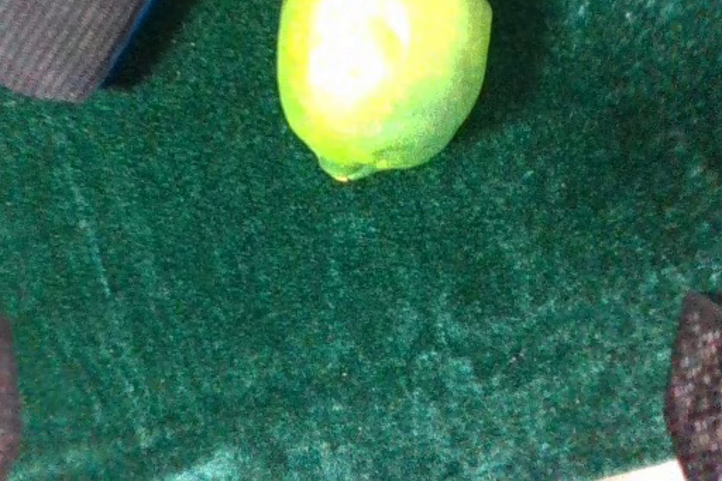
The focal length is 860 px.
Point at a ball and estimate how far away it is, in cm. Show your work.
Position in the image: (384, 30)
Endpoints: (278, 33), (490, 33)
Apparent size = 490 - 278 = 212 px
Actual size ≈ 6.1 cm
Depth = focal length · actual size / apparent size = 860 · 6.1 / 212 = 24.7 cm
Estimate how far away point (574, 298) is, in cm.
31.0
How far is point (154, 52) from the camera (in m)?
0.294
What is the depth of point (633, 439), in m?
0.322
